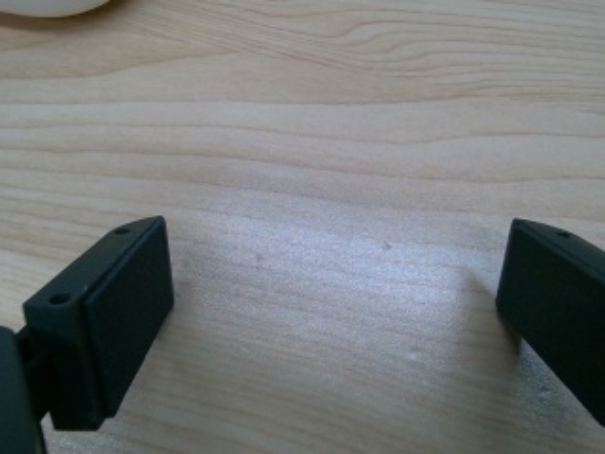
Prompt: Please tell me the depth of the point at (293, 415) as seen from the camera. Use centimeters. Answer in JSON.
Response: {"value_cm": 8.8}

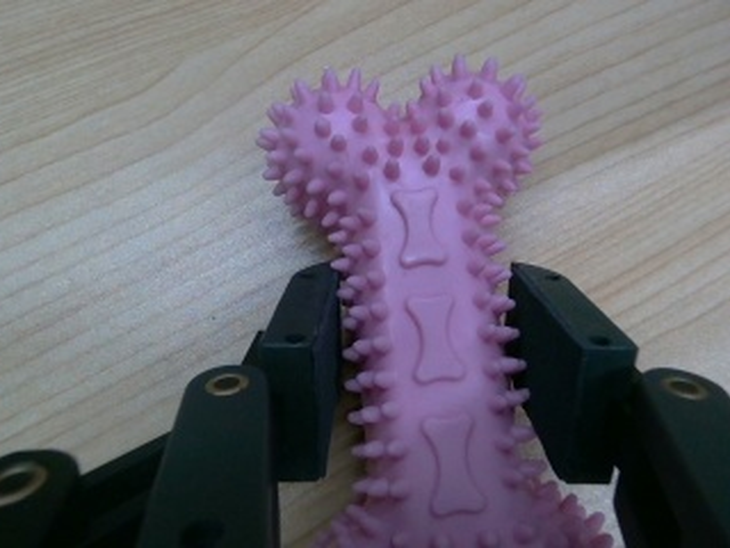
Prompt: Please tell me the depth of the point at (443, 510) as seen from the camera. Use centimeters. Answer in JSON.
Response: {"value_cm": 6.9}

